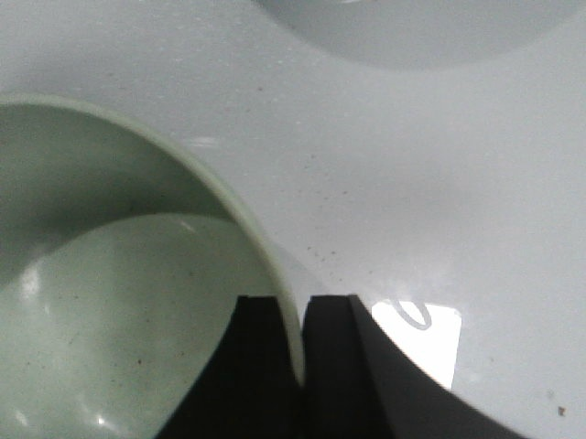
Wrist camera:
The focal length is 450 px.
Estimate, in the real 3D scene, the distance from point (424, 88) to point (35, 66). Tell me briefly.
The straight-line distance between point (424, 88) and point (35, 66) is 6.3in.
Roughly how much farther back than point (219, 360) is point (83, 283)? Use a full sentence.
The depth of point (83, 283) minus the depth of point (219, 360) comes out to 2.9in.
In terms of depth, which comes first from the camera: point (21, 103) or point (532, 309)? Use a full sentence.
The nearer to the camera, of point (21, 103) and point (532, 309), is point (21, 103).
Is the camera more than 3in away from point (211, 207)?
yes
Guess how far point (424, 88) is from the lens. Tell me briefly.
The z-distance from the camera to point (424, 88) is 7.0in.
